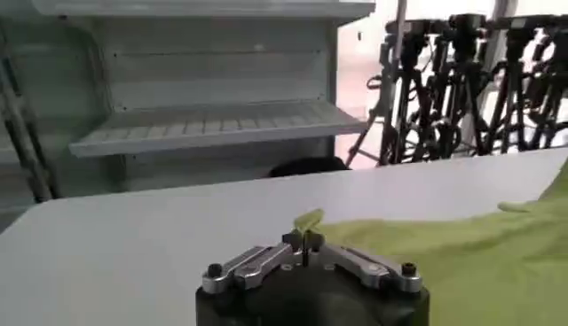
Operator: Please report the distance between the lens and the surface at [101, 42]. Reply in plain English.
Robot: The depth of the surface at [101, 42] is 1031 millimeters.
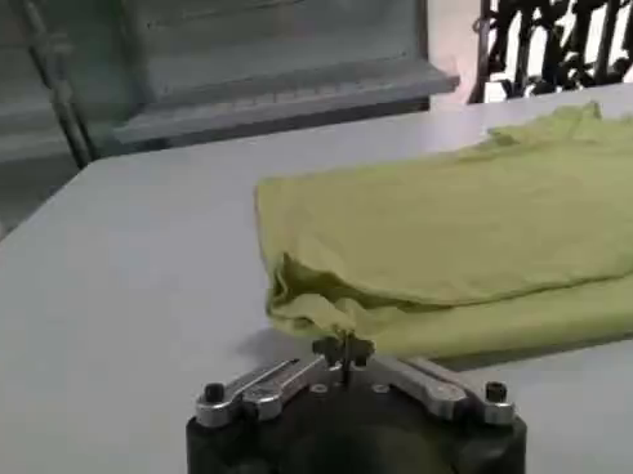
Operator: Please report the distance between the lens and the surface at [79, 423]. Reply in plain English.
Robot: The depth of the surface at [79, 423] is 229 millimeters.
